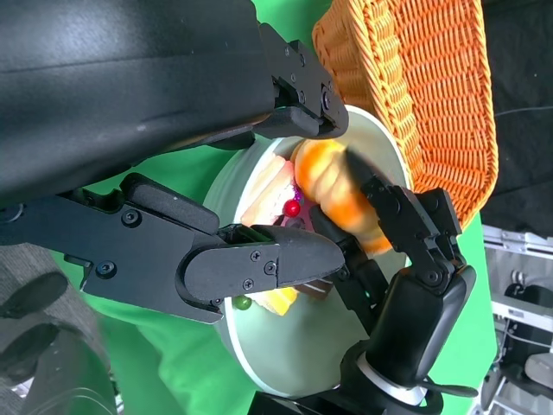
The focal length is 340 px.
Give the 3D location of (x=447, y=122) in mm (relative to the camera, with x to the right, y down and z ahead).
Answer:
(199, -105, 408)

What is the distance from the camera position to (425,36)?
0.372 metres

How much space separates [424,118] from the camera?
1.365 feet

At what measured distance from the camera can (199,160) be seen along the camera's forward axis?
264mm

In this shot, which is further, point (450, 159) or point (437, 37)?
point (450, 159)

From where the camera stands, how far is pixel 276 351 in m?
0.248

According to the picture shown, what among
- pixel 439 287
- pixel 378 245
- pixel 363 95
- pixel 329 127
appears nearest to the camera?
pixel 329 127

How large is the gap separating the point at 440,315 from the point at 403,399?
6.4 centimetres

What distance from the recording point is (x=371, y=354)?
0.220 meters

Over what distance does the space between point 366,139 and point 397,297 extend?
0.118m

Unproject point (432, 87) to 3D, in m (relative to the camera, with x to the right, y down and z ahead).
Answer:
(0.176, -0.142, 0.395)

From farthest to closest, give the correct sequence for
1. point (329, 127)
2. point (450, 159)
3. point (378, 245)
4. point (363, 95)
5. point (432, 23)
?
1. point (450, 159)
2. point (432, 23)
3. point (363, 95)
4. point (378, 245)
5. point (329, 127)

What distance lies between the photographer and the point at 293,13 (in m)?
0.300

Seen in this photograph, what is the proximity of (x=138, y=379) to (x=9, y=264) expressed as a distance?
0.650 metres

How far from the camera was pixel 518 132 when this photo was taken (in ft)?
2.715

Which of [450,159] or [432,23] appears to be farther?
[450,159]

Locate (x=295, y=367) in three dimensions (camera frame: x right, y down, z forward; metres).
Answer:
(0.009, 0.115, 0.244)

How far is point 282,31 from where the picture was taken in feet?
0.972

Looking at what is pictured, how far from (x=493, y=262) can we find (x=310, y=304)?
1872 millimetres

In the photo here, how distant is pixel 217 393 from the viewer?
29.9 centimetres

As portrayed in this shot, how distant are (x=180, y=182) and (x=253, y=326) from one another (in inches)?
4.74

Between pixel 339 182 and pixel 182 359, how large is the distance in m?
0.192

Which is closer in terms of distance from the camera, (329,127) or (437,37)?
(329,127)
